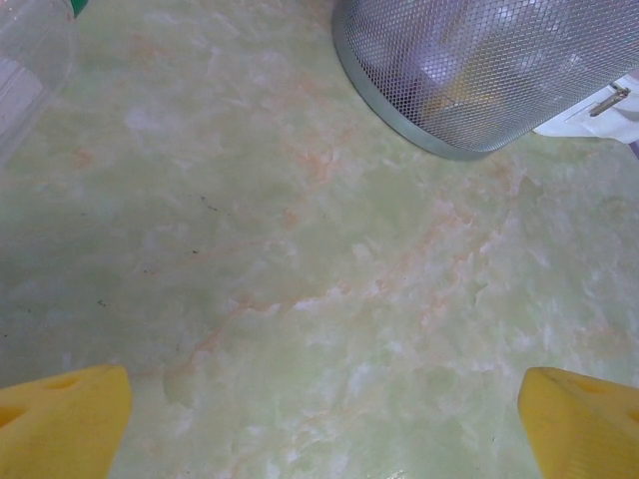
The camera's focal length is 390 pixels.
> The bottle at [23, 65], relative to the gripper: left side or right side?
left
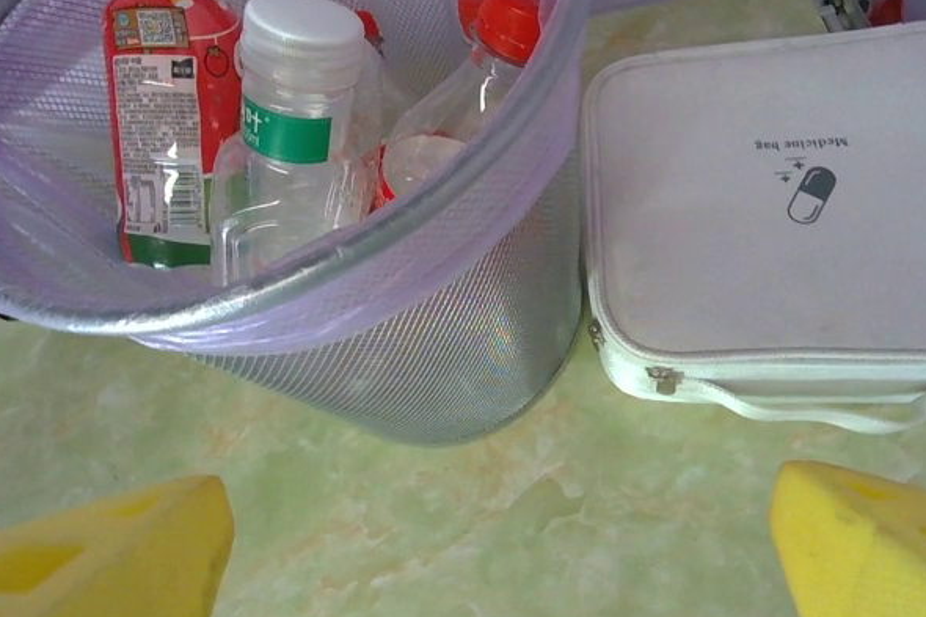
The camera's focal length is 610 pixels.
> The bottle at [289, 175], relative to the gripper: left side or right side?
left
